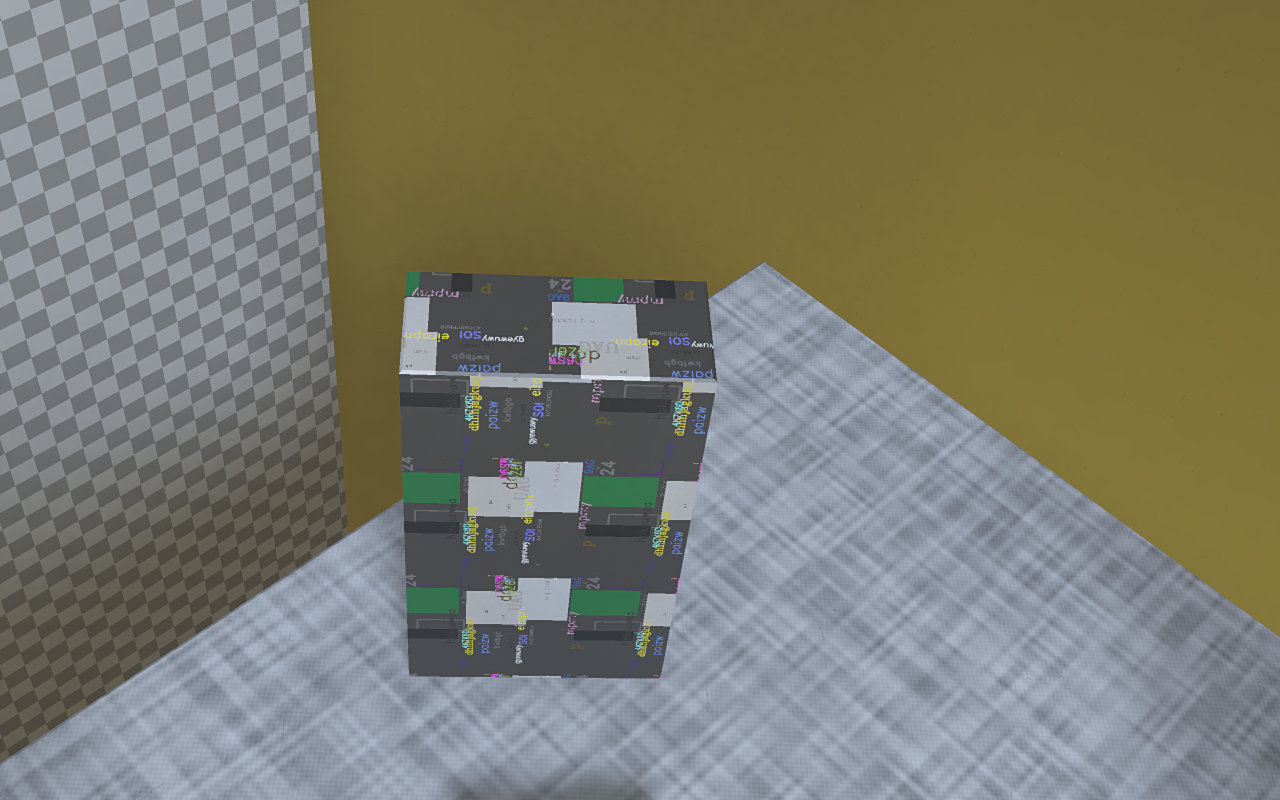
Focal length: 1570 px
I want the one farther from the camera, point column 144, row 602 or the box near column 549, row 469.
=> Point column 144, row 602.
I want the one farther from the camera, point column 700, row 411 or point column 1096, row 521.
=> Point column 1096, row 521.
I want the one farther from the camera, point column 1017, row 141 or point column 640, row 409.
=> Point column 1017, row 141.
